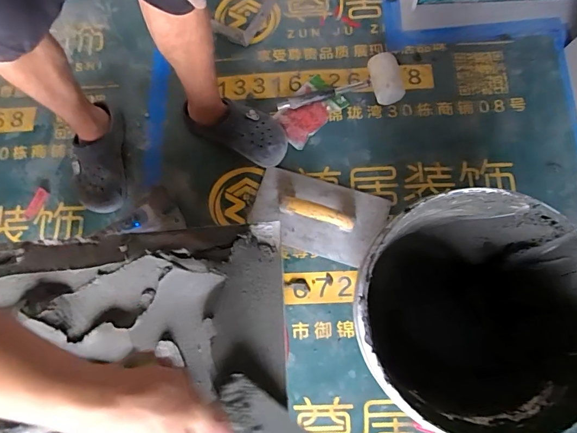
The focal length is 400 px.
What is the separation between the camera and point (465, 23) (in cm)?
97.6

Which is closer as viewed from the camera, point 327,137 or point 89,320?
point 89,320

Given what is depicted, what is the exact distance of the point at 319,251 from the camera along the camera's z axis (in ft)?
2.83

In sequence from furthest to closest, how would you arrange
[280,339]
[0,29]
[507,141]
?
[507,141] → [0,29] → [280,339]

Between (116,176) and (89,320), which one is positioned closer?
(89,320)

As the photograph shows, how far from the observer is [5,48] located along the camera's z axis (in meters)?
0.58

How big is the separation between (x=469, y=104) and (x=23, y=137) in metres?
1.08

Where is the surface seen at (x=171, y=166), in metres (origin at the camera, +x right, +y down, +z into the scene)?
(-0.280, -0.119, 0.979)

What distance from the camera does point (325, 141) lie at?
3.008ft

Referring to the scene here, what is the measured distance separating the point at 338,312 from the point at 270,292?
1.213 ft

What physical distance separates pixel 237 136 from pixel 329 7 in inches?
16.72

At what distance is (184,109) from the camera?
1.00 m

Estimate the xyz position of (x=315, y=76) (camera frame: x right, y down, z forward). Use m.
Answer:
(0.067, -0.337, 0.960)

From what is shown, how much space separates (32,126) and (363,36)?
84.3 centimetres

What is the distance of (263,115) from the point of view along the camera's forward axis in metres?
0.92

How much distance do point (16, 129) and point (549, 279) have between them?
3.890 feet

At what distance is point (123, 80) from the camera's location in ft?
3.40

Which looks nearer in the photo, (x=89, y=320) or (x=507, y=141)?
(x=89, y=320)

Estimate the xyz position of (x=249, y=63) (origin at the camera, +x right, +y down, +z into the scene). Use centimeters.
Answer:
(-9.5, -38.1, 100.3)

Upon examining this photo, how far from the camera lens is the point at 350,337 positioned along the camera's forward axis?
817mm

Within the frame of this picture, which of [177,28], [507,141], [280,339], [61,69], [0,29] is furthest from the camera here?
[507,141]

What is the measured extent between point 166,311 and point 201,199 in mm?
486

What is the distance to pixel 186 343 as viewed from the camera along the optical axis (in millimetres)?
489
